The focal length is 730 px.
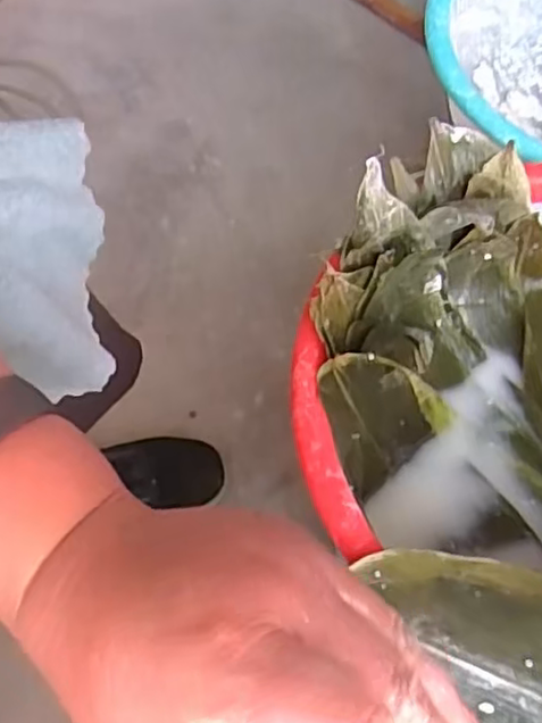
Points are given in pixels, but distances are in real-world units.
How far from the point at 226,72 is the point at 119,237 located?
359mm

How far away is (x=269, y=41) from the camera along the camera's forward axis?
3.725ft

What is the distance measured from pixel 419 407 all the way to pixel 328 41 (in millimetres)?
806

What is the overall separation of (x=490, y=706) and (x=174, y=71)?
100.7 cm

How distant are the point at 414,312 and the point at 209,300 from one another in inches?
16.11

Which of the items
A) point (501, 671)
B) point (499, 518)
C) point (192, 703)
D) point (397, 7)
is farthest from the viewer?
point (397, 7)

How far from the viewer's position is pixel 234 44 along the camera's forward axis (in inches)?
45.29

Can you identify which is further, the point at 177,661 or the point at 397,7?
the point at 397,7

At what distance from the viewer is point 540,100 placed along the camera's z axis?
728mm

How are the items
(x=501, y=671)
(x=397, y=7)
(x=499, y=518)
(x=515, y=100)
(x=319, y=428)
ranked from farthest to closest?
(x=397, y=7) → (x=515, y=100) → (x=499, y=518) → (x=319, y=428) → (x=501, y=671)

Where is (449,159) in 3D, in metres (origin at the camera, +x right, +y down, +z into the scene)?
(0.118, -0.134, 0.479)

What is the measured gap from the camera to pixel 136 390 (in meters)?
0.85

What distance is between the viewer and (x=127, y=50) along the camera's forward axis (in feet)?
3.78

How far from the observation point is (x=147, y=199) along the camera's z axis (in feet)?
3.21

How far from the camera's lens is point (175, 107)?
1.07m

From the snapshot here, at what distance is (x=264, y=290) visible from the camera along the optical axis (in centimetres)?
90.1

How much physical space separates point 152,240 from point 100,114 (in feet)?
0.86

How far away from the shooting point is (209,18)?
1176 millimetres

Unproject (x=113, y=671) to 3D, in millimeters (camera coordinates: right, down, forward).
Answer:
(-45, 87, 218)

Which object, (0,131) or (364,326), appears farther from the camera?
(364,326)

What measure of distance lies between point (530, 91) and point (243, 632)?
0.69 meters

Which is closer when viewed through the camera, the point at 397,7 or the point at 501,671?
the point at 501,671

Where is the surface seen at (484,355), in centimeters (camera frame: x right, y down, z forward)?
(15.6, -0.6, 54.8)
